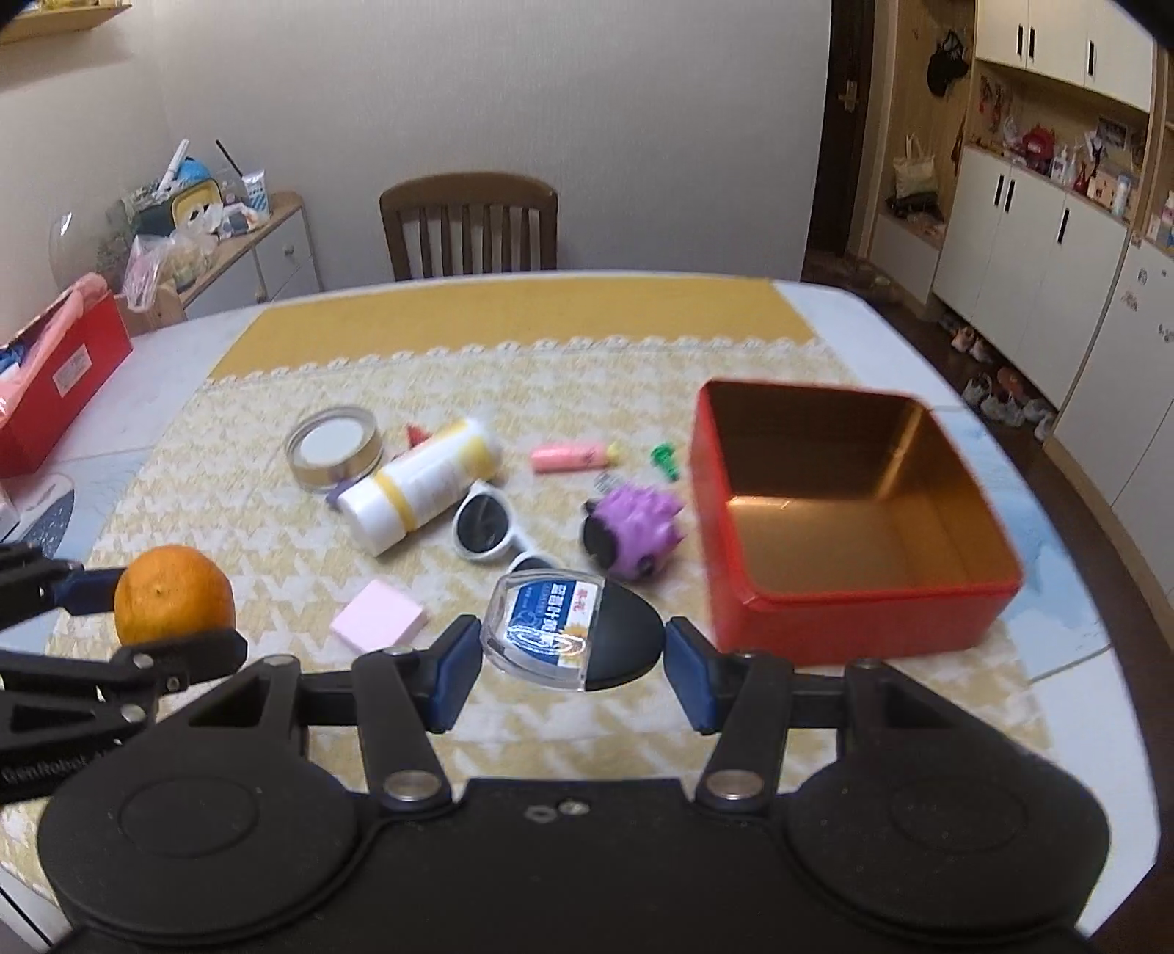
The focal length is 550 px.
**Question:** Would the red box at (850, 534) have to move leftward in the picture to reach its centre?
**Answer:** yes

**Question:** Pulling the red box at (850, 534) toward the side edge of the photo it's closest to: left or right?
**Answer:** right

